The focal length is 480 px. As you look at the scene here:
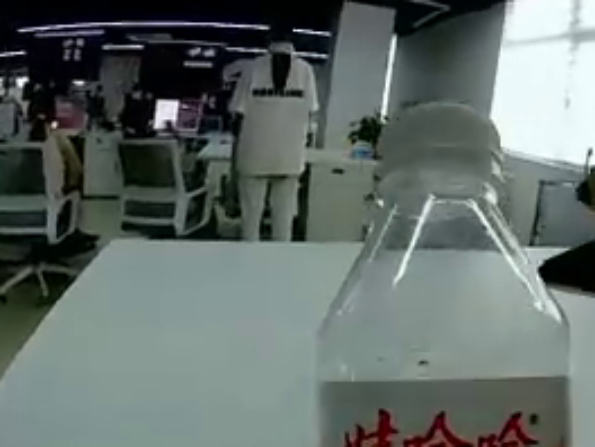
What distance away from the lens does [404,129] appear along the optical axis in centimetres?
11.2

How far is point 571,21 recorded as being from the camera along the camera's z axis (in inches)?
135.06

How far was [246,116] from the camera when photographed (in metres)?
2.811

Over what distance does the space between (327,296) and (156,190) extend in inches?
83.23

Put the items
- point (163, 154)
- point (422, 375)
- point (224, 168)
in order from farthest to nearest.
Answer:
1. point (224, 168)
2. point (163, 154)
3. point (422, 375)

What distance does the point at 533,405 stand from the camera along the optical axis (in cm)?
7.1

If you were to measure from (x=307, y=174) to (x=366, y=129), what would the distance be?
2.780 ft

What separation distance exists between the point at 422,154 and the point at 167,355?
22.10 inches

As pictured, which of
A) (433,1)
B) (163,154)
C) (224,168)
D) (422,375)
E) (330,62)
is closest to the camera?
(422,375)

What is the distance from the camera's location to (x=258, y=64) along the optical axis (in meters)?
2.746

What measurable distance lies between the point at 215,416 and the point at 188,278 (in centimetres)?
43.2

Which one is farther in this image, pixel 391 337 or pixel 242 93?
pixel 242 93

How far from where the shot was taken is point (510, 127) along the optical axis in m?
4.335

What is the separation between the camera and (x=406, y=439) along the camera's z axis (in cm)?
7.5

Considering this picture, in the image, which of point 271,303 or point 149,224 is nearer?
point 271,303

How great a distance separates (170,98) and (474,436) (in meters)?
3.503

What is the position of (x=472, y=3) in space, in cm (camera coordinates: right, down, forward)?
(195.1, -275.4, 513.0)

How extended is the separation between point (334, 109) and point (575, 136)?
10.856 ft

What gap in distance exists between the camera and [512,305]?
0.271ft

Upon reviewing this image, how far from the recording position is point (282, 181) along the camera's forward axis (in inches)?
117.82

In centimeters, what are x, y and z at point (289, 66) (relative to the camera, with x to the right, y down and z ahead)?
(-8.6, -91.6, 273.0)

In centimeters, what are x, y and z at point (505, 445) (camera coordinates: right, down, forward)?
(3.4, 3.8, 6.9)

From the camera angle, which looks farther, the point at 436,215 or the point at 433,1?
the point at 433,1
